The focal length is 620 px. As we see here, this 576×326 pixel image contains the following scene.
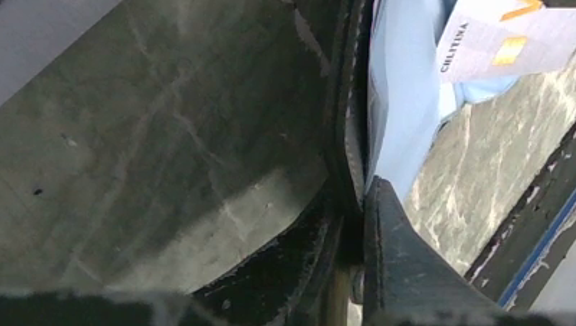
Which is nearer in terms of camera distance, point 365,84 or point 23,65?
point 23,65

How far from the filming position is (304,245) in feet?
0.325

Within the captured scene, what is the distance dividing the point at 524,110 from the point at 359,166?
14.5 centimetres

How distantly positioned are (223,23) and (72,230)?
0.048m

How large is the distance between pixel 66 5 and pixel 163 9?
0.078 feet

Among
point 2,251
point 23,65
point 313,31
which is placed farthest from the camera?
point 313,31

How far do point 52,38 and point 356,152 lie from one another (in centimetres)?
6.1

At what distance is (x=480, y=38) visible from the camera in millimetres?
167

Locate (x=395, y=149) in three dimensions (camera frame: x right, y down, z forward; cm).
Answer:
(2.8, -0.4, 16.1)

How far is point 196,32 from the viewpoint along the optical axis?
12.1 centimetres

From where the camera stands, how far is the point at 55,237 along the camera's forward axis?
12.3 centimetres

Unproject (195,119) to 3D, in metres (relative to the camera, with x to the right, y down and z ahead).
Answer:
(-0.018, -0.009, 0.131)

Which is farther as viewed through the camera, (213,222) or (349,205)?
(213,222)

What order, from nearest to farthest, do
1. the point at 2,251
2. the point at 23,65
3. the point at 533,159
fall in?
the point at 23,65 → the point at 2,251 → the point at 533,159

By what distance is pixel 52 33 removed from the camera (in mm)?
93

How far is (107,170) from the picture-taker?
4.85 inches

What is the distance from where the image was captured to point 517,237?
1.034ft

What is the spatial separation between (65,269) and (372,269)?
2.62 inches

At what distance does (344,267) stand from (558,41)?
0.112m

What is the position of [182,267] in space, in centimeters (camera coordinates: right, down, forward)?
(-2.3, 2.4, 15.1)

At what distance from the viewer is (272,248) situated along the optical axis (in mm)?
99

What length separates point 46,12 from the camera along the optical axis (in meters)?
0.091

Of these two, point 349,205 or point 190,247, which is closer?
point 349,205
